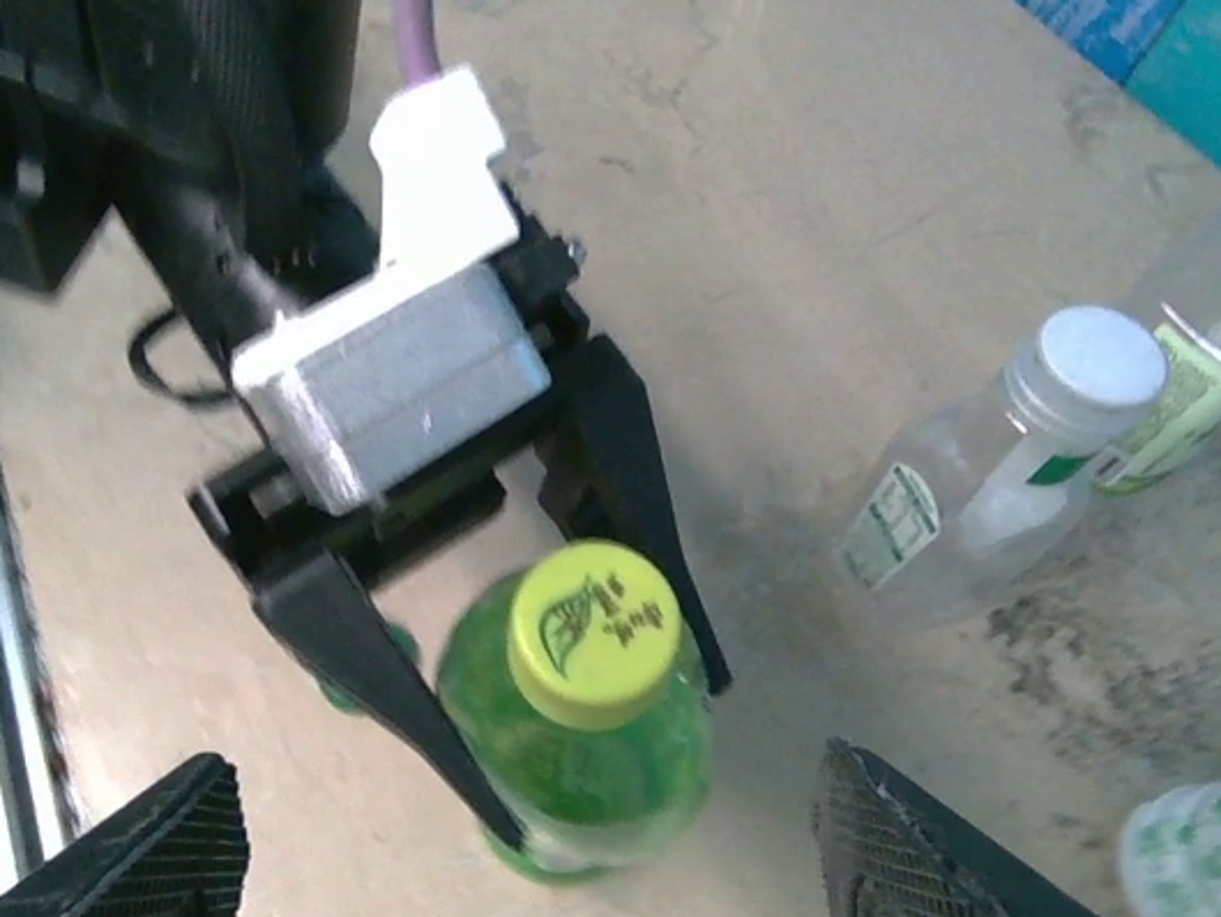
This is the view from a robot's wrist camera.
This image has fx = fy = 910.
Measured in real life, the narrower of the yellow-green cap near [593, 620] and the green bottle near [572, 685] is the yellow-green cap.
In image terms, the vertical direction the green bottle near [572, 685] must move to reach the white cap near [1090, 374] is up.
In image terms, the vertical direction the green bottle near [572, 685] must move to reach the white labelled bottle near [1192, 298] is up.
